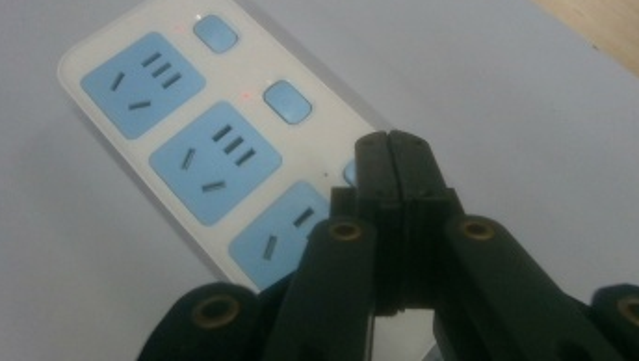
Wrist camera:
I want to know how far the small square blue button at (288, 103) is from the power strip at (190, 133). 3.6 cm
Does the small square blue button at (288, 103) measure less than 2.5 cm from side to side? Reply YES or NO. YES
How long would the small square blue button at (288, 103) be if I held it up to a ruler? 1.8 cm
